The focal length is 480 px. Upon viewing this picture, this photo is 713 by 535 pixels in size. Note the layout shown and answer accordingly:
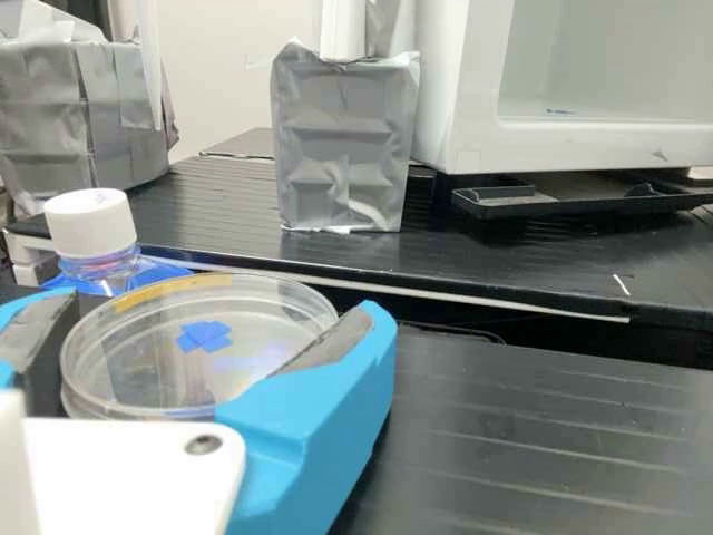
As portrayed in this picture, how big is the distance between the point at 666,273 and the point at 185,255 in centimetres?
29.9

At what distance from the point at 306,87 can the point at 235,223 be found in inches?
4.43

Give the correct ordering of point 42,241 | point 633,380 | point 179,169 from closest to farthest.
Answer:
1. point 633,380
2. point 42,241
3. point 179,169

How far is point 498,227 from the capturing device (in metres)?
0.364

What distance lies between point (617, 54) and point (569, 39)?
0.071m

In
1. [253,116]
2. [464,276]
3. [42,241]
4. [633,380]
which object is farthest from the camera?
[253,116]

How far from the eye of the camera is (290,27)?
3.663 ft

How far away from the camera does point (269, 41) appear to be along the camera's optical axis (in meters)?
1.135

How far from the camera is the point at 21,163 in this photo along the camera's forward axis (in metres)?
0.368

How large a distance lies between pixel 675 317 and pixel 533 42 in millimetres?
439

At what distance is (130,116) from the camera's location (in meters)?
0.403

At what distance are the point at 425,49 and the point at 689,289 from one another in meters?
0.232

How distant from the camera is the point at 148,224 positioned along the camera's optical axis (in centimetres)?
35.1

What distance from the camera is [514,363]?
180mm

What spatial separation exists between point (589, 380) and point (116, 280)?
0.716 ft

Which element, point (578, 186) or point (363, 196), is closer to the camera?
point (363, 196)

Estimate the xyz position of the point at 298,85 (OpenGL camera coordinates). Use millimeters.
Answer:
(-40, 115, -308)

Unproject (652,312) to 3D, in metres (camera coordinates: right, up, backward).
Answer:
(0.156, -0.024, -0.263)

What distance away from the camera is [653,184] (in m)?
0.422

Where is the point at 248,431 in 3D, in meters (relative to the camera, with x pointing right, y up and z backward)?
(-0.017, -0.025, -0.074)

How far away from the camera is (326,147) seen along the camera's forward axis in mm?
325

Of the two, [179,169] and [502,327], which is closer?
[502,327]

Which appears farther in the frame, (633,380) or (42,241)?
(42,241)
